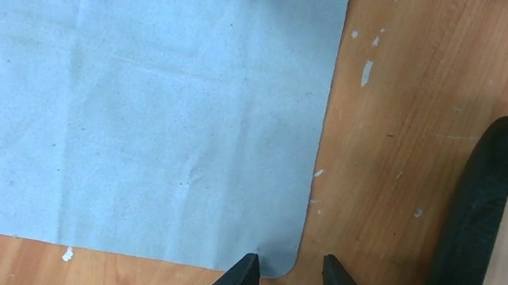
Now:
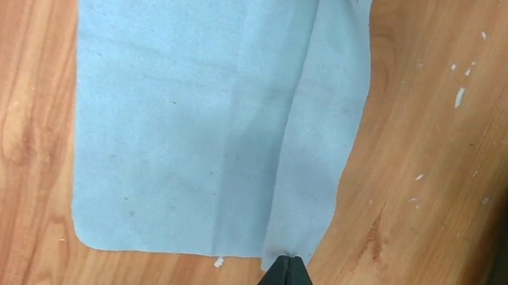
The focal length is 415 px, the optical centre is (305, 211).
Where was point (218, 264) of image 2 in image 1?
[67, 257]
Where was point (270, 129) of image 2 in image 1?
[121, 98]
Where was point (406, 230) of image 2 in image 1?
[306, 241]
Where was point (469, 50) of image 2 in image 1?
[375, 13]
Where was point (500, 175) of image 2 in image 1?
[437, 179]
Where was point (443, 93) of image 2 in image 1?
[343, 66]
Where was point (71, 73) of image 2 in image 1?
out of view
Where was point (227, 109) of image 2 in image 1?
[69, 73]
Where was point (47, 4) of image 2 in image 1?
out of view
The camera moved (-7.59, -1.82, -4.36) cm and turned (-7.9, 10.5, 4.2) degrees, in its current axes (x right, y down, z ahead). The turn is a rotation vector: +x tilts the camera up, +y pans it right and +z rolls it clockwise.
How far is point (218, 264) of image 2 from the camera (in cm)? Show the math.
Same point in image 1: (67, 257)
Lens distortion: small
Corrected for the turn = (67, 257) rotated by (7.9, -10.5, -4.2) degrees = (-42, 224)
Disparity in x = -42 - 218 = -260 px
Pixels from centre = -42 - 305 = -347 px
Depth = (focal length * move right - pixels from centre * move ahead) / disparity = (415 * (-7.59) - (-347) * (-4.36)) / (-260) = (-3149.85 - 1512.92) / (-260) = -4662.77 / (-260) = 17.9 cm
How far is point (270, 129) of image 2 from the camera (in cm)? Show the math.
Same point in image 1: (121, 98)
Lens distortion: small
Corrected for the turn = (121, 98) rotated by (7.9, -10.5, -4.2) degrees = (-4, 36)
Disparity in x = -4 - 270 = -274 px
Pixels from centre = -4 - 305 = -309 px
Depth = (focal length * move right - pixels from centre * move ahead) / disparity = (415 * (-7.59) - (-309) * (-4.36)) / (-274) = (-3149.85 - 1347.24) / (-274) = -4497.09 / (-274) = 16.4 cm
